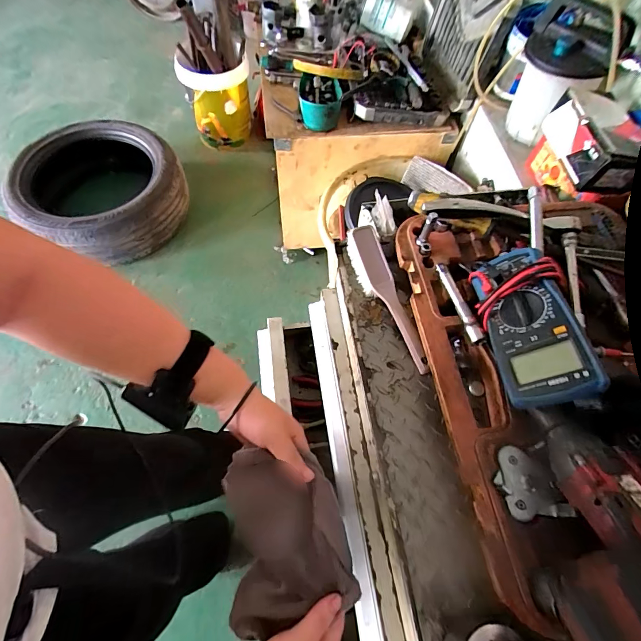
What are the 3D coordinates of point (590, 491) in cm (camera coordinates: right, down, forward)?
(24.3, 15.4, 32.5)

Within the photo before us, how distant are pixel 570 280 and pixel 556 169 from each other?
19.14 inches

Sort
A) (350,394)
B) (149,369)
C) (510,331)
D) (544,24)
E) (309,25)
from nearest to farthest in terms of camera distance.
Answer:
1. (149,369)
2. (510,331)
3. (350,394)
4. (544,24)
5. (309,25)

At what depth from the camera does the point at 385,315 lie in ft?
1.708

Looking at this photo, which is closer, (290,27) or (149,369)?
(149,369)

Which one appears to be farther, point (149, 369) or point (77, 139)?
point (77, 139)

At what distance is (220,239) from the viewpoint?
163.7 cm

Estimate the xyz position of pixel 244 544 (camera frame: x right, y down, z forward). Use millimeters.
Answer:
(-70, 205, 330)

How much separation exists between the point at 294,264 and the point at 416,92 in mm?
792

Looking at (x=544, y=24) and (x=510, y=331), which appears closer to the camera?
(x=510, y=331)

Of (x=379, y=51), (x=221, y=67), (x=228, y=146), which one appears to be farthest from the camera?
(x=228, y=146)

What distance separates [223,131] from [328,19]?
820mm

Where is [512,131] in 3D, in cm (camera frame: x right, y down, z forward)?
(49.4, -48.8, 93.1)

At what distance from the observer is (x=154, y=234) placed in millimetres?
1555

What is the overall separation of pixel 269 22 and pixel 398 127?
2.144 ft

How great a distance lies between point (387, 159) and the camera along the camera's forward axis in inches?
44.19

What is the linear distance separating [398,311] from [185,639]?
100.2 centimetres

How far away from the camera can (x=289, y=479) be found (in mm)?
325

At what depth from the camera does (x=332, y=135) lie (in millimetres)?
1053

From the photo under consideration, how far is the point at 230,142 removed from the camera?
1.904 m

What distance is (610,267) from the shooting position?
0.493 m

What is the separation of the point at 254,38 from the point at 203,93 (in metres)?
0.826

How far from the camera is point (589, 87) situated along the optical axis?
2.515ft
